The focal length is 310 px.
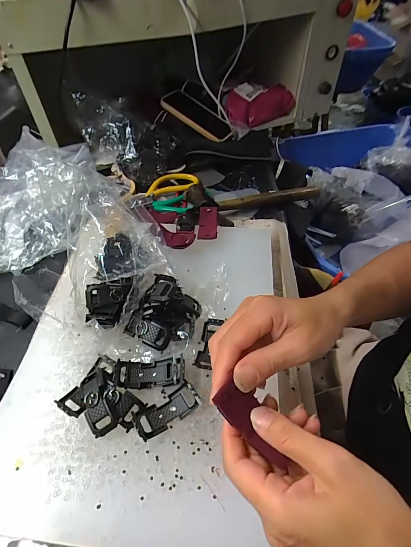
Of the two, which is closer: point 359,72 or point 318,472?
point 318,472

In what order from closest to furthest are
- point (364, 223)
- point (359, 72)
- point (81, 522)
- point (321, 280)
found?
point (81, 522) → point (321, 280) → point (364, 223) → point (359, 72)

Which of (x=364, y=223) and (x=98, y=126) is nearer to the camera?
(x=98, y=126)

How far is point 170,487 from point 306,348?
153 millimetres

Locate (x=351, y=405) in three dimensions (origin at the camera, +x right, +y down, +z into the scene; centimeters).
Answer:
(17.0, 15.4, 35.9)

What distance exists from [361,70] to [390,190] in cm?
67.2

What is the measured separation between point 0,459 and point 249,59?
2.913 ft

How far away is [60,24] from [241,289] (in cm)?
53.6

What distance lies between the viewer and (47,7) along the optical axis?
466mm

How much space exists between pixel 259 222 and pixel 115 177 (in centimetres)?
31.2

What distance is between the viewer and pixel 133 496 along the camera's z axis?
0.240 meters

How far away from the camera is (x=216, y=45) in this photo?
24.83 inches

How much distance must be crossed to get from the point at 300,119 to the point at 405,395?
0.693 metres

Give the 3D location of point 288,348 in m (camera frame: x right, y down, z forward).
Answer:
(0.059, 0.053, 0.218)

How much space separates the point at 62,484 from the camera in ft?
0.806

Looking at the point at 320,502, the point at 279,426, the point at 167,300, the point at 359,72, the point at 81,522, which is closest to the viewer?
the point at 320,502

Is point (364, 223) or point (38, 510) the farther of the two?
point (364, 223)

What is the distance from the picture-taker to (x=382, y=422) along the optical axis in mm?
315

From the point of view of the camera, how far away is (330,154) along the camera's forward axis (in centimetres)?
93.0

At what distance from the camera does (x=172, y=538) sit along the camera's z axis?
22.3 cm

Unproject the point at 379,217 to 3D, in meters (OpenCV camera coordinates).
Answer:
(0.440, -0.141, 0.781)

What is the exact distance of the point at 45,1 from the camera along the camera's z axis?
45.3cm

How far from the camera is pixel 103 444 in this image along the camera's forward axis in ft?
0.864
